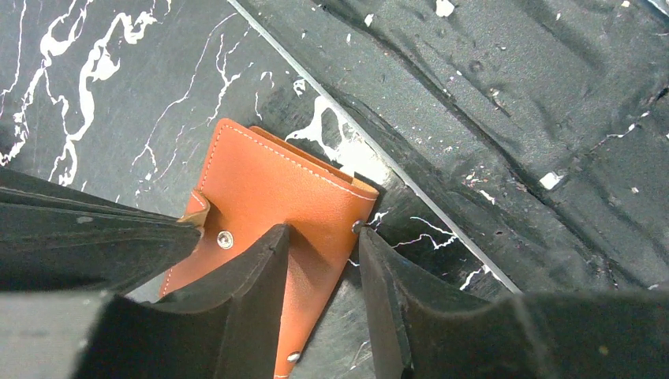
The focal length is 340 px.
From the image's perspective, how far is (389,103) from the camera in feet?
0.497

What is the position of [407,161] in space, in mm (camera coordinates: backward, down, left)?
(-150, -14, -35)

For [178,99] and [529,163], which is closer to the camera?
[529,163]

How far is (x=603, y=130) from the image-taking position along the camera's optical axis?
4.69 inches

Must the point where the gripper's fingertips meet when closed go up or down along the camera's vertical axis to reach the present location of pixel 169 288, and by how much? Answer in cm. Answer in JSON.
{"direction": "down", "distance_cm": 3.2}

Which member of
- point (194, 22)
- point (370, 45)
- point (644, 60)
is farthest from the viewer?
point (194, 22)

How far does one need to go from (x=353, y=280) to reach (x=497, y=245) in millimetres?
63

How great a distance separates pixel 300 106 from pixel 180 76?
7.2 centimetres

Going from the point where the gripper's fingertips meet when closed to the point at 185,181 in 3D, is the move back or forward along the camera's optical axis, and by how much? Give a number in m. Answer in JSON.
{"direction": "forward", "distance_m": 0.036}

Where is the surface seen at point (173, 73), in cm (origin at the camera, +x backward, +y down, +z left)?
(-18.0, -6.4, 8.2)

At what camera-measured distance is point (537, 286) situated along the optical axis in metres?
0.135

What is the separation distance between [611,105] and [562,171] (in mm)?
27

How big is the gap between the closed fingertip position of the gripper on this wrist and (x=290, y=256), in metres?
0.018

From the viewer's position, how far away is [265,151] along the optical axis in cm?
14.5

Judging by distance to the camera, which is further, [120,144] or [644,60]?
[120,144]

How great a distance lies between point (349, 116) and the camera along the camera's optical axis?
152 millimetres

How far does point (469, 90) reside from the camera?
13.5 cm

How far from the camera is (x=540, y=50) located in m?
0.124

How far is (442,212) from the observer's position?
0.144m

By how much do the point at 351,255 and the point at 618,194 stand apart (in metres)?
0.104

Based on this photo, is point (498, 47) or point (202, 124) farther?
point (202, 124)

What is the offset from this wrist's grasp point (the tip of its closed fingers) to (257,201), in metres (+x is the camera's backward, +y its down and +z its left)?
(-0.002, -0.014, 0.029)

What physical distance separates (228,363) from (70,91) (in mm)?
226

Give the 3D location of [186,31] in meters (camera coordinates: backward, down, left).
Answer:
(-0.174, -0.083, 0.073)

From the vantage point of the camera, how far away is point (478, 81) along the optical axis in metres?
0.133

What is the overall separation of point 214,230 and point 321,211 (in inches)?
2.13

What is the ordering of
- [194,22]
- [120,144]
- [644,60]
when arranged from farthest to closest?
[120,144] → [194,22] → [644,60]
